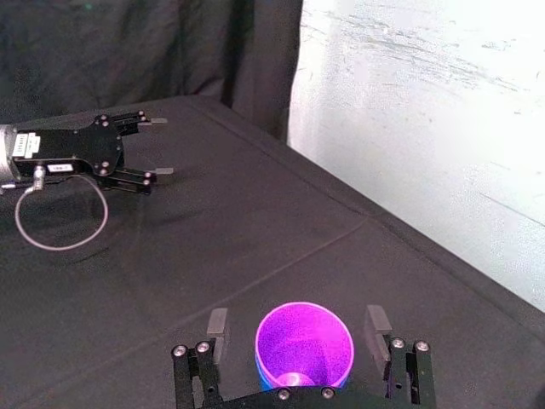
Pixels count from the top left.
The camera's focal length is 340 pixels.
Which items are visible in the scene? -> A cup, two robotic grippers, a cable, a dark curtain and a white panel are visible.
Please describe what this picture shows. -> The picture shows a bright purple and blue cup between the jaws of a gripper in the foreground, with another black robotic gripper lying over a dark cloth surface at the left.
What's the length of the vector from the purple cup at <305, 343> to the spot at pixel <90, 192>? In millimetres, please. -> 389 millimeters
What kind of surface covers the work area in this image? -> The work area is covered with a dark cloth.
